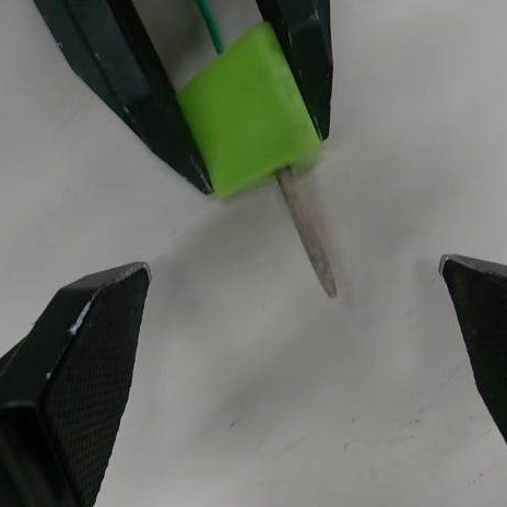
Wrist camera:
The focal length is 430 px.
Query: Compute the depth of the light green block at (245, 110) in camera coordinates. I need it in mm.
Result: Around 98 mm.
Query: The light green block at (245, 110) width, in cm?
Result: Around 2.7 cm.
